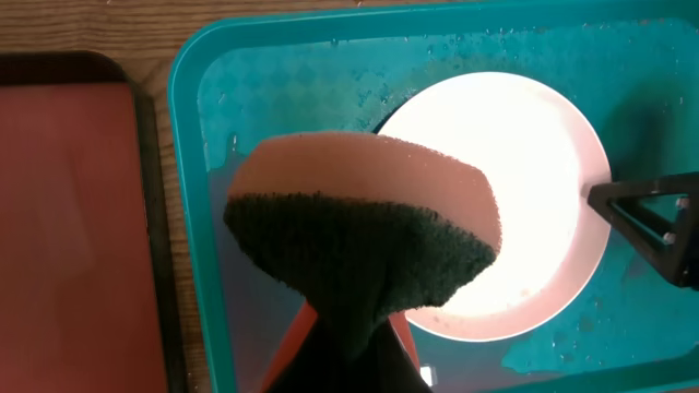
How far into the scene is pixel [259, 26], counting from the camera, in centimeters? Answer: About 22.7 centimeters.
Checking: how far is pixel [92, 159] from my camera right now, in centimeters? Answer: About 23.5 centimeters.
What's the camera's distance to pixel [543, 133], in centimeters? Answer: About 25.6 centimeters.
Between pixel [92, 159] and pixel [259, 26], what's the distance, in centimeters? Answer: About 14.2 centimeters.
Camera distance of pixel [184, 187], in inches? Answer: About 9.1 inches.
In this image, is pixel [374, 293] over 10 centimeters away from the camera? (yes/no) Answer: No.
